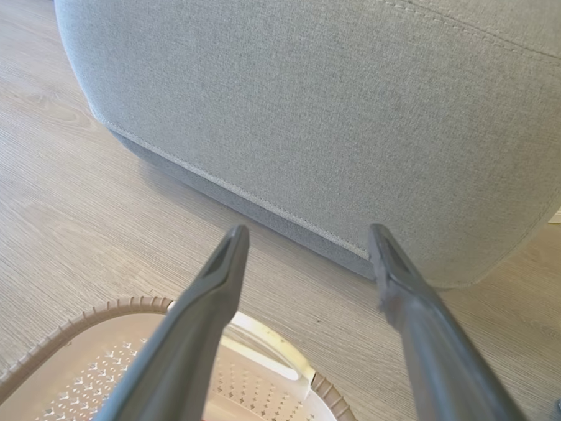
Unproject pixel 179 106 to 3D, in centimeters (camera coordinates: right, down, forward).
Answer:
(-10.3, -10.7, 32.0)

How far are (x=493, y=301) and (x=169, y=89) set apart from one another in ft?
1.690

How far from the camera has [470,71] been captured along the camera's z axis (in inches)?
6.94

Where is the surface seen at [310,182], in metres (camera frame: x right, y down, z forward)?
(0.028, -0.026, 0.288)

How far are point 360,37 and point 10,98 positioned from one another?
765mm

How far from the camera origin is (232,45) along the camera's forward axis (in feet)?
0.807

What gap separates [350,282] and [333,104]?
0.913ft

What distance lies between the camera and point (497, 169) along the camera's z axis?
196mm

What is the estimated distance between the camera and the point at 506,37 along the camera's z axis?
0.168 metres

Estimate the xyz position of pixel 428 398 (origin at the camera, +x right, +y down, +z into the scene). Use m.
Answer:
(0.030, 0.039, 0.060)

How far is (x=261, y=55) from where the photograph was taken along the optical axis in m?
0.237

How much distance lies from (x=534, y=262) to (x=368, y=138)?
1.556 feet

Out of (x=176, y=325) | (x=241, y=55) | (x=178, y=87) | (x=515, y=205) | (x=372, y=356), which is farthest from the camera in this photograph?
(x=372, y=356)

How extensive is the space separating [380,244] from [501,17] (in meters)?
0.192

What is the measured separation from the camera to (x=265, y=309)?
39.9 cm

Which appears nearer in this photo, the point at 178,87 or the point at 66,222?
the point at 178,87

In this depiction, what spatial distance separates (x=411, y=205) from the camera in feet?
0.798

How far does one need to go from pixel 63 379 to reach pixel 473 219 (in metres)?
0.330

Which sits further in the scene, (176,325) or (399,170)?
(399,170)

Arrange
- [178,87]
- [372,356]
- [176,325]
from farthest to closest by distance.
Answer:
1. [372,356]
2. [178,87]
3. [176,325]

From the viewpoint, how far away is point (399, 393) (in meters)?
0.344

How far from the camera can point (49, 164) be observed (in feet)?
1.771

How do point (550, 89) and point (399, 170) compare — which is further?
point (399, 170)
